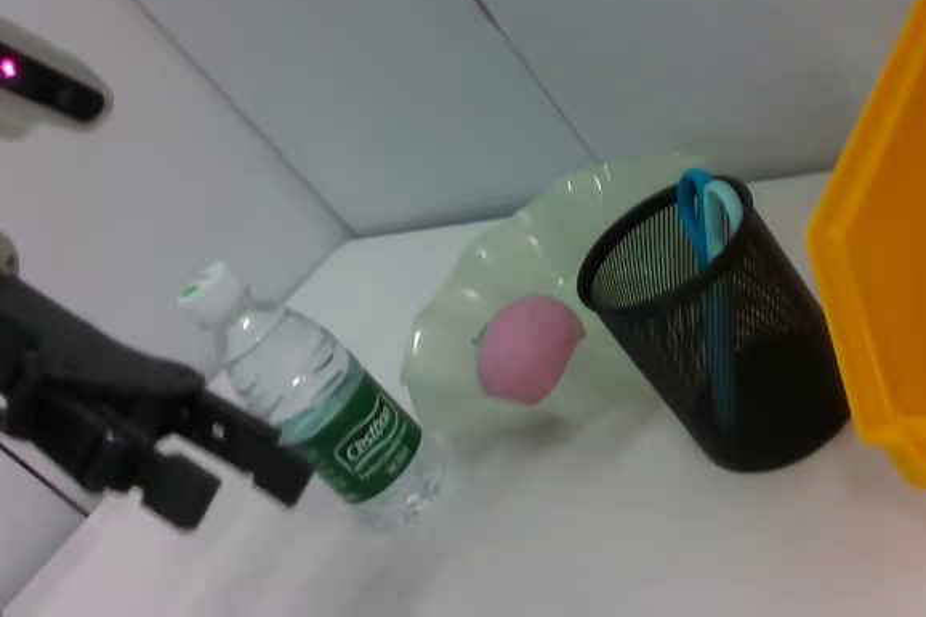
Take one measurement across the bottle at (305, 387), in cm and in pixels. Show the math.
True size ~ 17.7 cm
Opposite edges: (200, 276), (422, 510)
Size in pixels = sqrt((422 - 200)**2 + (510 - 276)**2) = 323 px
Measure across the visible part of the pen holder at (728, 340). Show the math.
True size ~ 12.7 cm
Opposite edges: (639, 204), (796, 459)
Size in pixels = sqrt((796 - 639)**2 + (459 - 204)**2) = 299 px
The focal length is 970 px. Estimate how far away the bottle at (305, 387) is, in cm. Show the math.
Distance from the camera = focal length * true size / size in pixels = 970 * 17.7 / 323 = 53.2 cm
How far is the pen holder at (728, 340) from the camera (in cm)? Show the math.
Distance from the camera = focal length * true size / size in pixels = 970 * 12.7 / 299 = 41.2 cm
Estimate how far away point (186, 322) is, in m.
0.94
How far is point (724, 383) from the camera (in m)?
0.40
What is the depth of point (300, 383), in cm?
51.1
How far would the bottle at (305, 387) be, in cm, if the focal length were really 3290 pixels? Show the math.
Distance from the camera = focal length * true size / size in pixels = 3290 * 17.7 / 323 = 180.3 cm
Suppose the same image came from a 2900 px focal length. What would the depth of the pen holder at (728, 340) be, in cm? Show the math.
Distance from the camera = focal length * true size / size in pixels = 2900 * 12.7 / 299 = 123.2 cm
